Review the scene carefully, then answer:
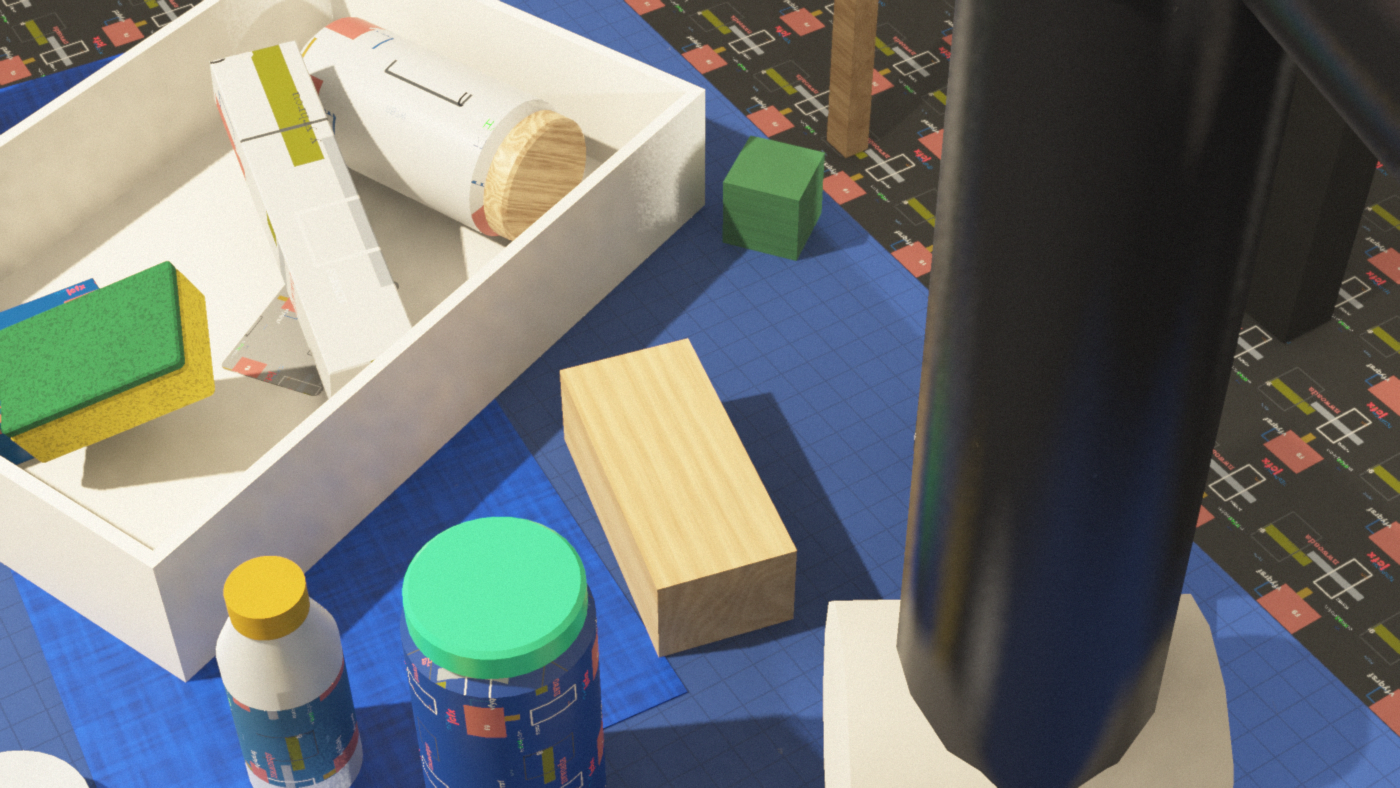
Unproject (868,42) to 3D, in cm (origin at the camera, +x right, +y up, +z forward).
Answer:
(20.1, 42.0, 247.6)

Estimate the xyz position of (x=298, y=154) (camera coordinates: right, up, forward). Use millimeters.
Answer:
(-194, 116, 1004)

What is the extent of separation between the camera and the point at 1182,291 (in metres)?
0.48

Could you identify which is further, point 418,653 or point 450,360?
point 450,360

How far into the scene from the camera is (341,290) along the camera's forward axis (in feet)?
3.18

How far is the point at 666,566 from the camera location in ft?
2.82

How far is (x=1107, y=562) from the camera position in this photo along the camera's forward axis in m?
0.54

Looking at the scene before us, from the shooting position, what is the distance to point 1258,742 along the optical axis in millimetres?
854

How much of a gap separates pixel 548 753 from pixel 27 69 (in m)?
2.21

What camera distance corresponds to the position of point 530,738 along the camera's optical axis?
737 millimetres

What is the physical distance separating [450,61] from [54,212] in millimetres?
216

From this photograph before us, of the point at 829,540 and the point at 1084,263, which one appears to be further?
the point at 829,540

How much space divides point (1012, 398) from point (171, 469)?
0.55m

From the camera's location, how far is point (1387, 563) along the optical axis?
2130mm

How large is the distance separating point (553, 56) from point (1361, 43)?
0.73m

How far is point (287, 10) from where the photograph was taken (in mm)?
1142
